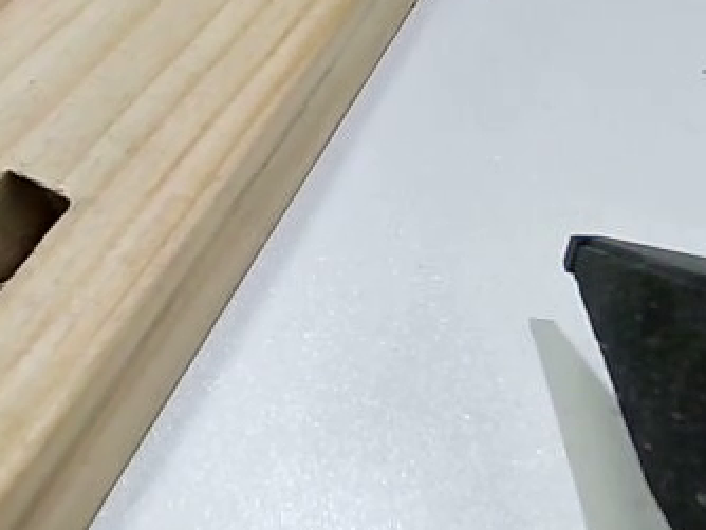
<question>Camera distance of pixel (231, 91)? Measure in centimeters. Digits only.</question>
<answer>10.7</answer>
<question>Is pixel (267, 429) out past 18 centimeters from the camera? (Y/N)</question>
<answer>N.</answer>
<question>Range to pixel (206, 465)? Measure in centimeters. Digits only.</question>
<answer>9.5</answer>
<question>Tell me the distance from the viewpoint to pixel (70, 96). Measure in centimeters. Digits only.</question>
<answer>10.6</answer>
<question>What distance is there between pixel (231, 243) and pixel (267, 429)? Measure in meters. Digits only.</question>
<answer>0.030</answer>
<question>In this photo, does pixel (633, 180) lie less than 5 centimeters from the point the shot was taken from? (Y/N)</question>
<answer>N.</answer>
